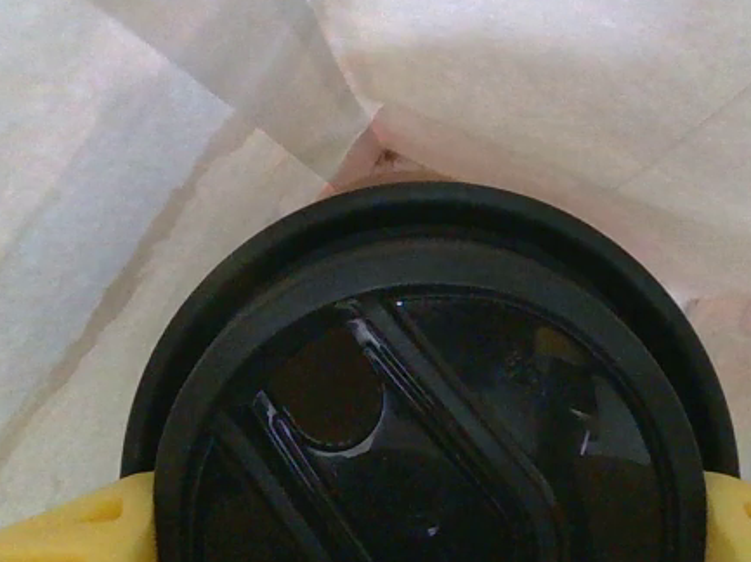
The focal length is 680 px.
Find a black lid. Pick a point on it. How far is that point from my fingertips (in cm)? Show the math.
Where the fingertips would meet: pixel (428, 519), depth: about 9.4 cm
Black lid: pixel (431, 465), depth: about 8.3 cm
Ahead = object depth - fingertip depth = 8.3 - 9.4 = -1.1 cm
Right of the fingertips: about 0.0 cm
Down from the fingertips: about -1.1 cm
Distance = sqrt(ahead^2 + right^2 + down^2) = sqrt((-1.1)^2 + 0.0^2 + (-1.1)^2) = 1.6 cm
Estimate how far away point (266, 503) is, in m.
0.08
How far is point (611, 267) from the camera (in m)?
0.09
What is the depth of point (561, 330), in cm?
8.2
